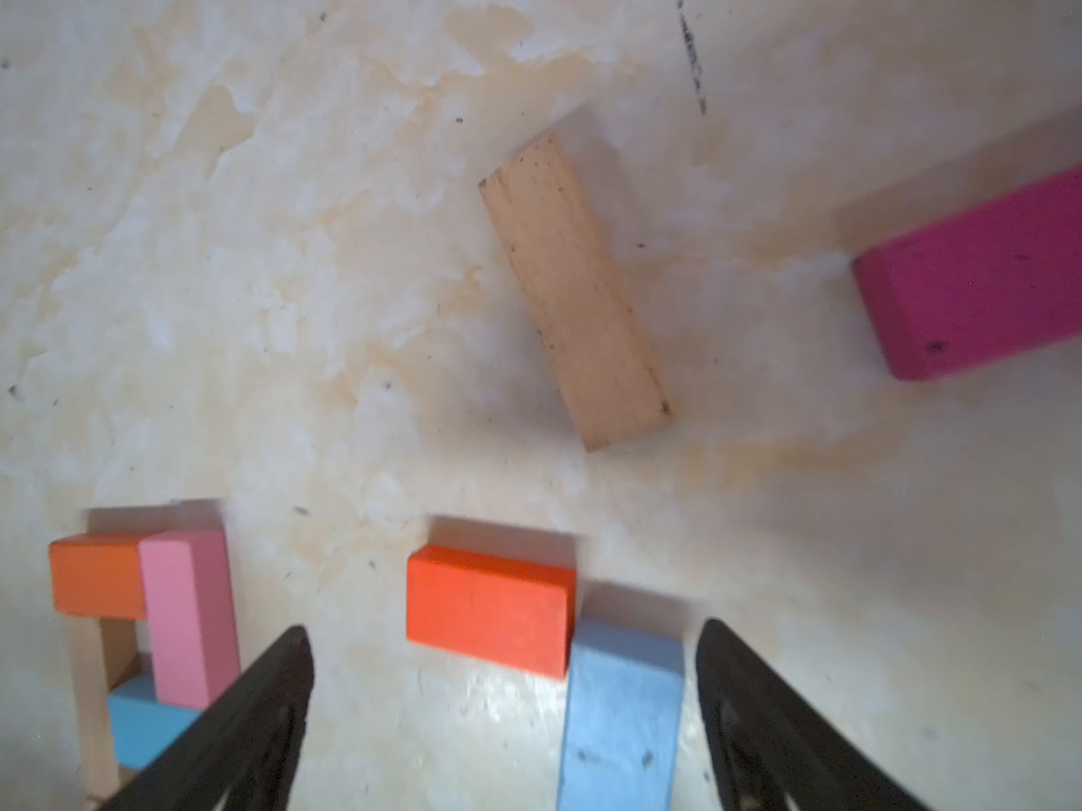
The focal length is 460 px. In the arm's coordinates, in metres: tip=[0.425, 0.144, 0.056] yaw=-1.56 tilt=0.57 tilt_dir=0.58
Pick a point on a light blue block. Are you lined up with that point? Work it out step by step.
Light blue block: at (628, 666)
Where the gripper would land: (535, 597)
Gap right in the image ≈ 0.025 m
Gap up in the image ≈ -0.012 m
Image right, in the arm's axes = (cos(yaw), sin(yaw)) = (cos(-1.56), sin(-1.56)) = (0.011, -1.000)
Image up, in the arm's axes = (-sin(yaw), cos(yaw)) = (1.000, 0.011)
Move = gap right × image right + gap up × image up = 0.025 × (0.011, -1.000) + (-0.012) × (1.000, 0.011) = (-0.012, -0.025) m
Goal = tip + move = (0.425, 0.144) + (-0.012, -0.025) = (0.413, 0.119) m
Length of the move = √((-0.012)² + (-0.025)²) = 0.028 m
Lined up (within 0.02 m)? 0.028 ≥ 0.02, so no
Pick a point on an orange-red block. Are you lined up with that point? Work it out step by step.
Orange-red block: at (493, 609)
Where the gripper would land: (535, 597)
Gap right in the image ≈ -0.012 m
Gap up in the image ≈ -0.005 m
Image right, in the arm's axes = (cos(yaw), sin(yaw)) = (cos(-1.56), sin(-1.56)) = (0.011, -1.000)
Image up, in the arm's axes = (-sin(yaw), cos(yaw)) = (1.000, 0.011)
Move = gap right × image right + gap up × image up = -0.012 × (0.011, -1.000) + (-0.005) × (1.000, 0.011) = (-0.005, 0.012) m
Goal = tip + move = (0.425, 0.144) + (-0.005, 0.012) = (0.420, 0.156) m
Length of the move = √((-0.005)² + 0.012²) = 0.013 m
Lined up (within 0.02 m)? 0.013 < 0.02, so yes
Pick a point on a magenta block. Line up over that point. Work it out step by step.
Magenta block: at (182, 559)
Where the gripper would land: (535, 597)
Gap right in the image ≈ -0.134 m
Gap up in the image ≈ -0.006 m, after correcting for the viewing angle (in raw pixels, the point is above the landing spot)
Image right, in the arm's axes = (cos(yaw), sin(yaw)) = (cos(-1.56), sin(-1.56)) = (0.011, -1.000)
Image up, in the arm's axes = (-sin(yaw), cos(yaw)) = (1.000, 0.011)
Move = gap right × image right + gap up × image up = -0.134 × (0.011, -1.000) + (-0.006) × (1.000, 0.011) = (-0.007, 0.134) m
Goal = tip + move = (0.425, 0.144) + (-0.007, 0.134) = (0.418, 0.278) m
Length of the move = √((-0.007)² + 0.134²) = 0.134 m
Lined up already (within 0.02 m)? 0.134 ≥ 0.02, so no
